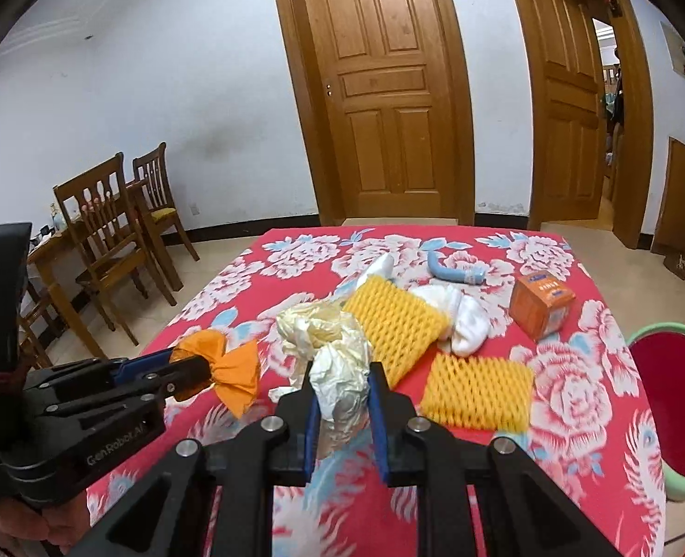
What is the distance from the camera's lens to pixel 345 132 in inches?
65.38

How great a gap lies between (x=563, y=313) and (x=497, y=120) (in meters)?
1.448

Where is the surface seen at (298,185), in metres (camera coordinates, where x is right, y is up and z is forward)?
(-0.278, 0.599, 1.744)

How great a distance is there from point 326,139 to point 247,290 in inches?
60.89

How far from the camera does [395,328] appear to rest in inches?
8.57

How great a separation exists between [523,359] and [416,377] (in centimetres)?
9.8

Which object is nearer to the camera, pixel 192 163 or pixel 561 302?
pixel 561 302

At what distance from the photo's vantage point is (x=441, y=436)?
0.067 meters

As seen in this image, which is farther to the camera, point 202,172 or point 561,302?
point 202,172

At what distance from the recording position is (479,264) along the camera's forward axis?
0.335 metres

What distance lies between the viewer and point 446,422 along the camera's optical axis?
0.168 meters

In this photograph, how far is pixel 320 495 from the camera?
0.141 metres

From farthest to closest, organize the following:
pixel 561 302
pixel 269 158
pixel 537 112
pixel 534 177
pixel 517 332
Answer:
pixel 269 158 > pixel 534 177 > pixel 537 112 > pixel 517 332 > pixel 561 302

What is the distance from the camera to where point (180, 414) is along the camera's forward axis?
0.206 m

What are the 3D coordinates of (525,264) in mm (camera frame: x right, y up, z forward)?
(240, 22, 318)

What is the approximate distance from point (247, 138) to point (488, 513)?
197.1 cm

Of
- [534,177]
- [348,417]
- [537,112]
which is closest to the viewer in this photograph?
[348,417]

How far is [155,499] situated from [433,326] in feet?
0.667

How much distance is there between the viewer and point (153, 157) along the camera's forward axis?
1515 mm

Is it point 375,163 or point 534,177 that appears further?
point 375,163

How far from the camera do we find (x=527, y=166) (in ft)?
4.103

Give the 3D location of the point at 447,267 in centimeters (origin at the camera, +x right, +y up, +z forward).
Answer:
(12.8, 1.5, 33.4)

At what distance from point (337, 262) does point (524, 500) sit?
36.2cm
